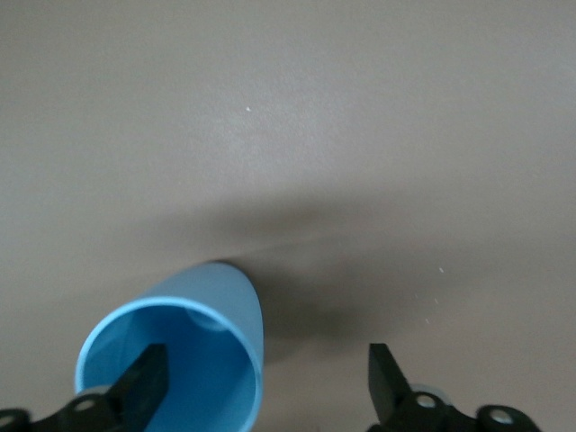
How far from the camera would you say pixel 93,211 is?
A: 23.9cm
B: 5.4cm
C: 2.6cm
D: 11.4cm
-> A
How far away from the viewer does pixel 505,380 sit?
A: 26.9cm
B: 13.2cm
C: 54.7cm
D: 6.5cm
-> A
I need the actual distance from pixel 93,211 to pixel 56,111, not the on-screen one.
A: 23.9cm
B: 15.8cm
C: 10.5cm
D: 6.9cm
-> D
